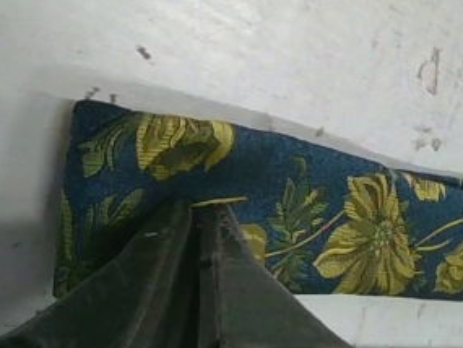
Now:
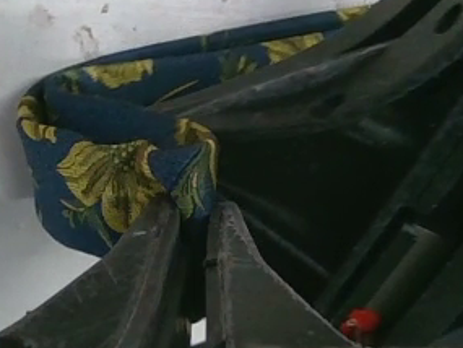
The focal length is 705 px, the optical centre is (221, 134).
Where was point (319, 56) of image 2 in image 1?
moved
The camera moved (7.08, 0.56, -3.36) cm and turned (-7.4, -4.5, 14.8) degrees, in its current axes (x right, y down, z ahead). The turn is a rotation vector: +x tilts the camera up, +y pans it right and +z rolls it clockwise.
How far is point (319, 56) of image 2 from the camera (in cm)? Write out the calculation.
In image 1: it moved, so can't triangulate
Depth ≈ 18.4 cm
